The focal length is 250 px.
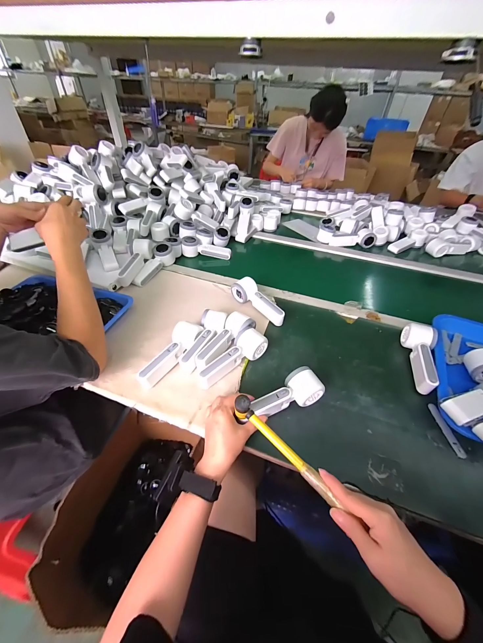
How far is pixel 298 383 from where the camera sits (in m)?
0.460

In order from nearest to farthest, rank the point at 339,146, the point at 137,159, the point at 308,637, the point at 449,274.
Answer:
the point at 308,637, the point at 449,274, the point at 137,159, the point at 339,146

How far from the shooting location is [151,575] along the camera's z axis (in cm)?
29.5

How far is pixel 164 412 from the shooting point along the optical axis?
45.8 cm

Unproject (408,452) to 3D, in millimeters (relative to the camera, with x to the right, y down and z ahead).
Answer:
(282, 221, 418)

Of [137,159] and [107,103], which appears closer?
[137,159]

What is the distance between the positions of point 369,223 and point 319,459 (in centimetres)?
94.9

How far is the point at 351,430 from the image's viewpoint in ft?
1.446

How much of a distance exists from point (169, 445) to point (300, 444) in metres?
0.709

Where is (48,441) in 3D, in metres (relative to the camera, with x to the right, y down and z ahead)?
(-0.412, 0.256, 0.531)

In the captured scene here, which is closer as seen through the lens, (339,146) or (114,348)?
(114,348)

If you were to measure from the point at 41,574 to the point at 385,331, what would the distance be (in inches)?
36.79

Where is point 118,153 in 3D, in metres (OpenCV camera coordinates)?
(-0.510, -0.699, 1.028)

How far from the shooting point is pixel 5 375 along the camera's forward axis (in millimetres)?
338

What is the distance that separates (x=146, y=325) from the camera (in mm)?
625

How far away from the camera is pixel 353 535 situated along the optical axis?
0.954 ft

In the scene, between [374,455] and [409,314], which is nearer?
[374,455]

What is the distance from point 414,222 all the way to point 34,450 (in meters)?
1.376

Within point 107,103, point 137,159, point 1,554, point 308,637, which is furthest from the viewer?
point 107,103

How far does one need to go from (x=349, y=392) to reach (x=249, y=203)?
0.802m

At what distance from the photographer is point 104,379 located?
1.644ft

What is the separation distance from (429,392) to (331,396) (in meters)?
0.188

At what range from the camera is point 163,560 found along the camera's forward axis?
302mm
